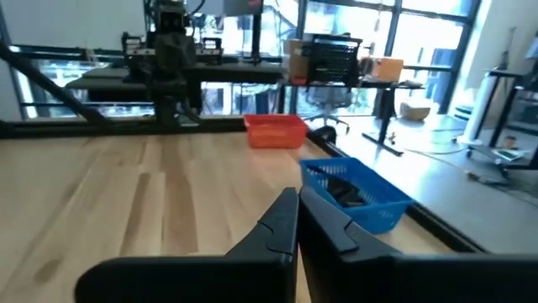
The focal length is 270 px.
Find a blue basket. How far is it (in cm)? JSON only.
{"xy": [378, 215], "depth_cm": 35.1}
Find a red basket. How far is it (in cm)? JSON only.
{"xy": [277, 130], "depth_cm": 64.2}
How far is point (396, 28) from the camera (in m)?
4.017
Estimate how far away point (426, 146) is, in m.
3.385
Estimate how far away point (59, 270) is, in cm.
28.4
